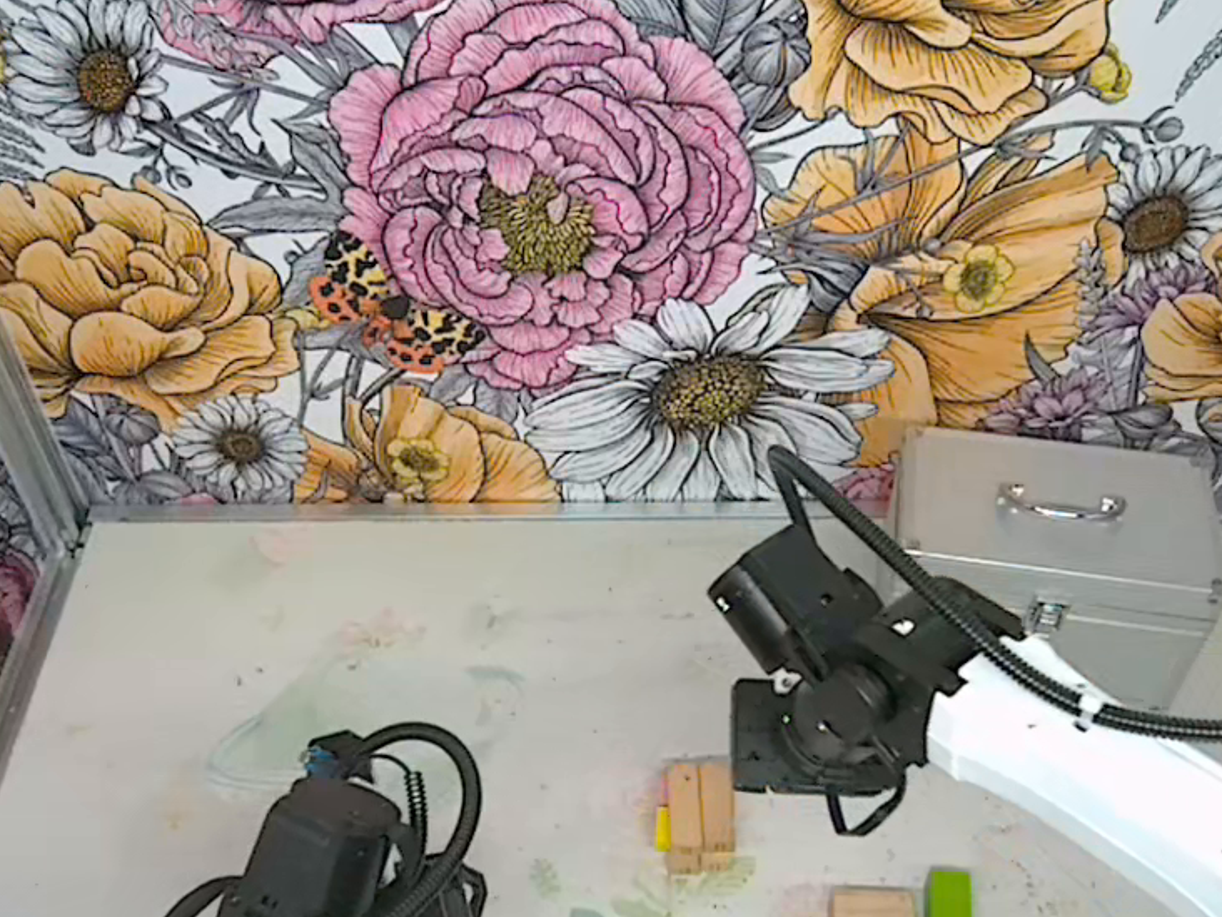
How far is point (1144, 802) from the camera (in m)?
0.515
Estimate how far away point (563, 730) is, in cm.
107.7
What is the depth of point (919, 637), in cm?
59.4
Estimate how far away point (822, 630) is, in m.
0.657
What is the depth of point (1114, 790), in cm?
51.6
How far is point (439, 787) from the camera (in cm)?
103.8
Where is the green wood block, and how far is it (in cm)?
(950, 899), 94.5 cm
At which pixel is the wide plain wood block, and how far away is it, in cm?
(858, 914), 93.5 cm
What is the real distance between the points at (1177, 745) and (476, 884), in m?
0.433
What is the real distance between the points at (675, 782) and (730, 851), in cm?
6.8
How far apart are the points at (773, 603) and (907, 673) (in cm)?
11.1
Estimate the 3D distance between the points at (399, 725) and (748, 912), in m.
0.395
